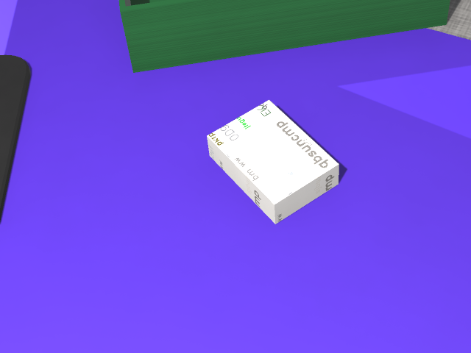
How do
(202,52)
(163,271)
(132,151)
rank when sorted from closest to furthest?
(163,271) < (132,151) < (202,52)

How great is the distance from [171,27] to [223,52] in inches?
2.32

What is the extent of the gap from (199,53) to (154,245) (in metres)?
0.210

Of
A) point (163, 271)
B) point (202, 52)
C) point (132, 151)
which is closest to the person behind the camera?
point (163, 271)

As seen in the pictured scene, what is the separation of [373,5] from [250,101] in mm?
144

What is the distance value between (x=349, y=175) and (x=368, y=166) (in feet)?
0.060

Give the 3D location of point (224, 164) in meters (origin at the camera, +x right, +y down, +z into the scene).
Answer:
(-0.010, -0.010, 0.755)

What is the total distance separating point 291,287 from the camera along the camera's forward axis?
0.688 meters

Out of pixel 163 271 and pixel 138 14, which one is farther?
pixel 138 14

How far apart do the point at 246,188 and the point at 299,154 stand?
0.170 ft

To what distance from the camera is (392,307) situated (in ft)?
2.201

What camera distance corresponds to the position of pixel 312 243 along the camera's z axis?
0.712 meters

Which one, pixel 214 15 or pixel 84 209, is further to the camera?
pixel 214 15

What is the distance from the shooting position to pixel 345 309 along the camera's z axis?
26.46 inches

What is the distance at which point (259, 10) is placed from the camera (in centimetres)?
81.1

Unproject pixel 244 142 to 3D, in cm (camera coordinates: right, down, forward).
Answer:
(0.8, -2.8, 74.7)

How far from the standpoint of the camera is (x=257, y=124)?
2.487 ft

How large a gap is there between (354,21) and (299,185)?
204 mm

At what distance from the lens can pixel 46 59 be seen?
2.842 feet

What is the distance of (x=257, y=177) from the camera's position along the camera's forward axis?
2.369 feet

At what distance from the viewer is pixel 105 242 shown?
0.726 m

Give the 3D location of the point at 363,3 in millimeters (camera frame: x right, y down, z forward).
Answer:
(116, -158, 823)

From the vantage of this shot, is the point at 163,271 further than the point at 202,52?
No
